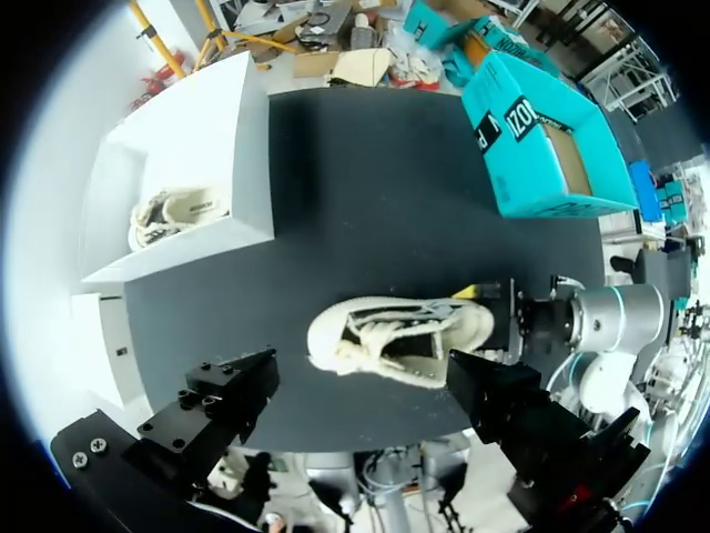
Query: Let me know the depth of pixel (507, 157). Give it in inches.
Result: about 11.5 in
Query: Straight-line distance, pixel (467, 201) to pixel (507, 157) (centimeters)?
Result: about 10.9 cm
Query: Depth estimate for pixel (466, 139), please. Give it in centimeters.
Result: about 36.0 cm
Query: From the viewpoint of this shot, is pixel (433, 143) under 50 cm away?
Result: yes
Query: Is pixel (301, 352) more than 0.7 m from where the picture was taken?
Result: no
